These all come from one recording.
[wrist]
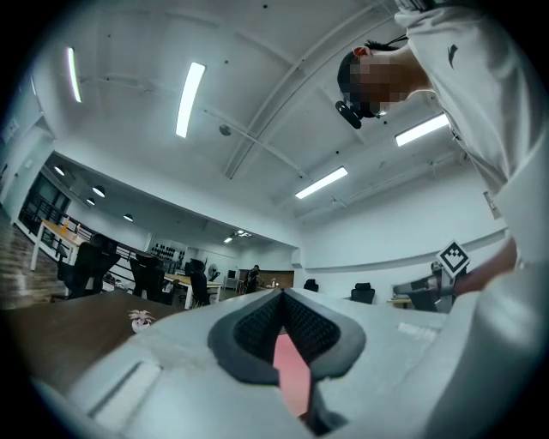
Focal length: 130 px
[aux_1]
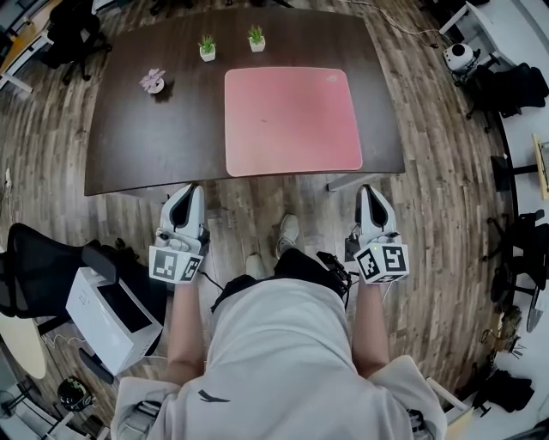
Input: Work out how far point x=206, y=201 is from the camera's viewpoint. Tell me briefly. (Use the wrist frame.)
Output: Depth: 2.66 m.
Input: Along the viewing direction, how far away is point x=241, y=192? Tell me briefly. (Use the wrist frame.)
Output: Maybe 3.27 m.
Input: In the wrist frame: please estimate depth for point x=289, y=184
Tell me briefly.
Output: It's roughly 3.33 m from the lens.
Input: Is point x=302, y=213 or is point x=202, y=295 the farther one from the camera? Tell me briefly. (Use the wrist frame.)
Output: Probably point x=302, y=213.
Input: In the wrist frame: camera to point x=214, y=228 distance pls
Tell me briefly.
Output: I'd say 4.81 m.
